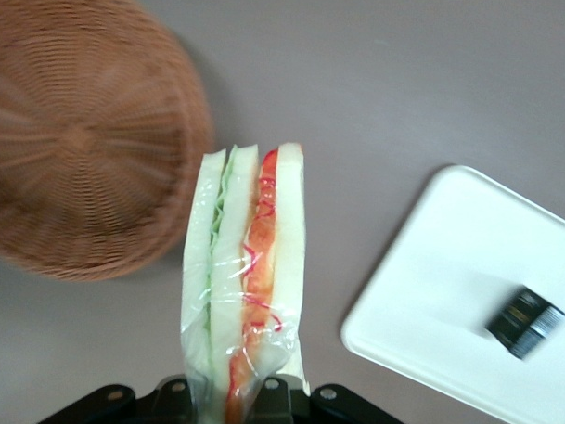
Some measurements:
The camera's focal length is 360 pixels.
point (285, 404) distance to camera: 0.10 metres
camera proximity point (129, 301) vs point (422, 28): point (422, 28)
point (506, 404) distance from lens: 0.48 metres
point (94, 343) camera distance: 0.47 metres
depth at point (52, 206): 0.41 metres
